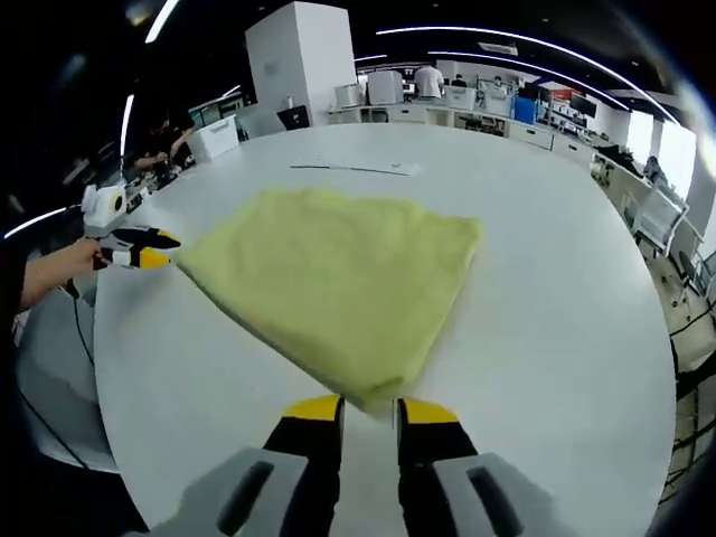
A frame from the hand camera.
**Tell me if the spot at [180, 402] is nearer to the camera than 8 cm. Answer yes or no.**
no

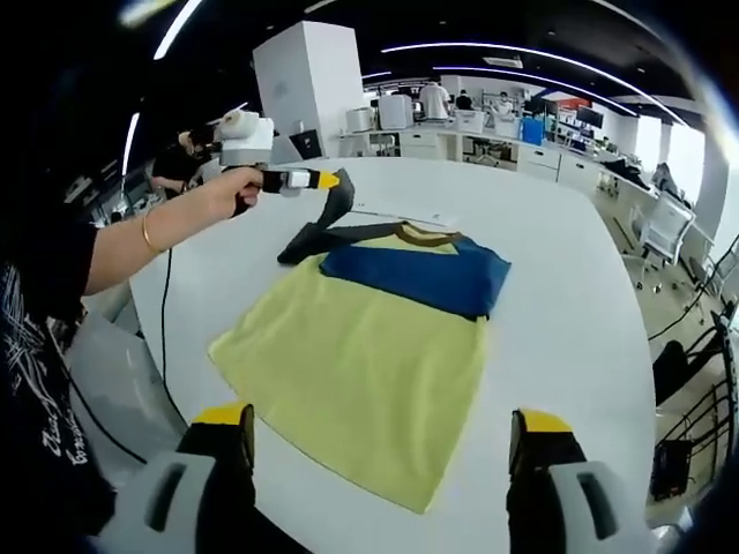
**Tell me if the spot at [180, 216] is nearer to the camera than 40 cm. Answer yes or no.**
yes

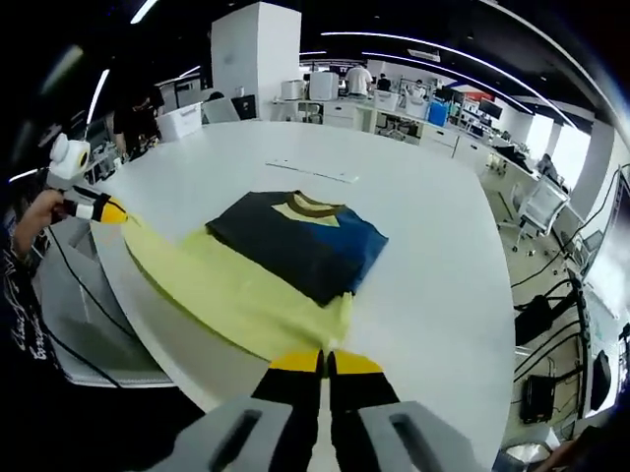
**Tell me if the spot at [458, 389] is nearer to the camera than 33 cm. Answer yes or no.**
yes

